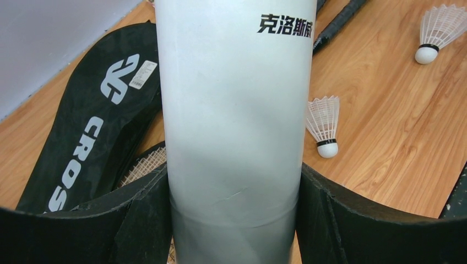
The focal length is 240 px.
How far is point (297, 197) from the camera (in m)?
0.110
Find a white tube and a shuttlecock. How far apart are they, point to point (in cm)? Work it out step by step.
White tube: at (235, 69), depth ≈ 8.1 cm
Shuttlecock: at (443, 26), depth ≈ 34.3 cm
Offset in the image plane ≈ 33.0 cm
Depth offset = 34.3 − 8.1 = 26.2 cm
Straight-line distance = √(offset in the image plane² + depth offset²) = √(33.0² + 26.2²) = 42.1 cm
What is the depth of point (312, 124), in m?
0.329
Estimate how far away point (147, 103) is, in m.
0.395
